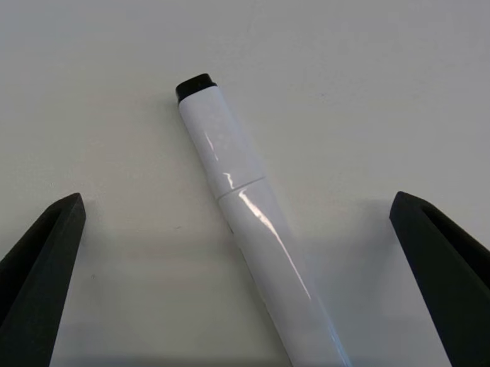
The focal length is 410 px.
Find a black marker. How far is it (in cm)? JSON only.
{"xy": [269, 243], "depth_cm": 11.8}
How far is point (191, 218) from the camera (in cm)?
13.0
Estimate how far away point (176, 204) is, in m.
0.130
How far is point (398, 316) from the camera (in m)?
0.127
